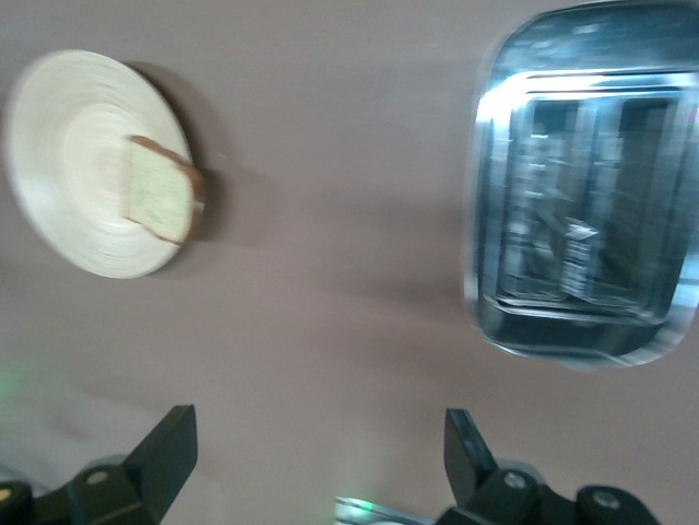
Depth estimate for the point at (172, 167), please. 519 mm
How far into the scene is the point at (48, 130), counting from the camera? 598 mm
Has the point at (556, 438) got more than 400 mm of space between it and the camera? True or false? true
